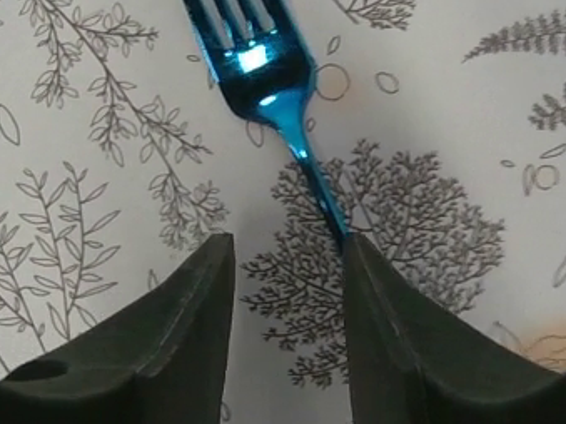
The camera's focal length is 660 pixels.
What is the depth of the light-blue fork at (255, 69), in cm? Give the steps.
Physical span ~ 2.3 cm
Opposite edges: (219, 88), (304, 45)
Span in the image = sqrt((304 - 219)**2 + (88 - 45)**2) = 95 px
Distance = focal length * physical span / span in the image = 660 * 2.3 / 95 = 16.0 cm
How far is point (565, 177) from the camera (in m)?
0.160
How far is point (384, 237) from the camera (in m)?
0.161
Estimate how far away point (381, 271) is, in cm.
11.7
